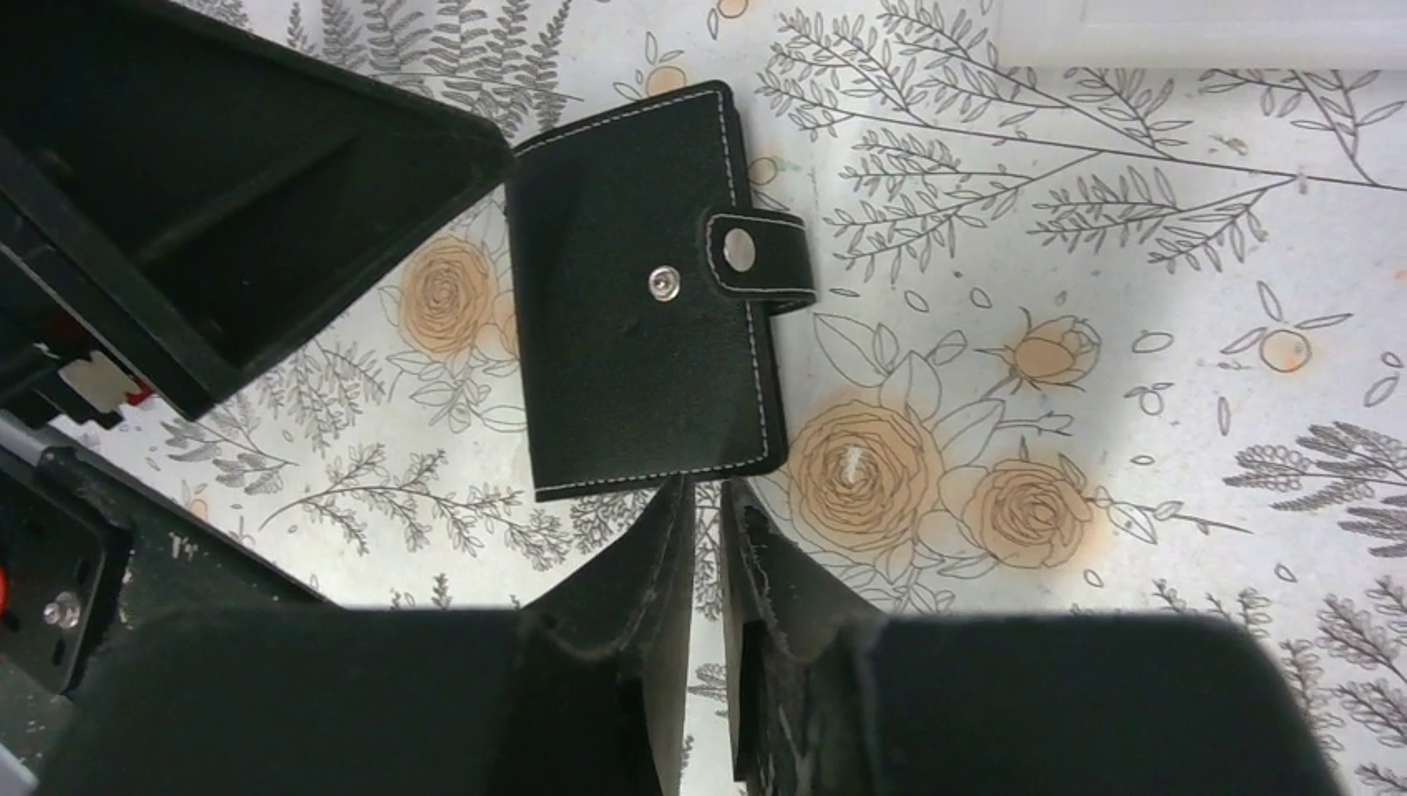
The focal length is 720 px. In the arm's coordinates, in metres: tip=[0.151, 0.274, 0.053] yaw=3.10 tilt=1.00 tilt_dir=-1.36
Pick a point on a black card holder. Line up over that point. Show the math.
Black card holder: pixel (661, 269)
Spot straight below the gripper: (773, 486)
Error right in the image ≈ -0.024 m
Error up in the image ≈ 0.057 m
Image right, in the arm's axes = (cos(yaw), sin(yaw)) = (cos(3.10), sin(3.10)) = (-0.999, 0.042)
Image up, in the arm's axes = (-sin(yaw), cos(yaw)) = (-0.042, -0.999)
Move = error right × image right + error up × image up = -0.024 × (-0.999, 0.042) + 0.057 × (-0.042, -0.999) = (0.022, -0.058) m
Goal = tip + move = (0.151, 0.274) + (0.022, -0.058) = (0.173, 0.216) m
Distance to move = √(0.022² + (-0.058)²) = 0.062 m
Lined up before the move (within 0.02 m)? 0.062 ≥ 0.02, so no
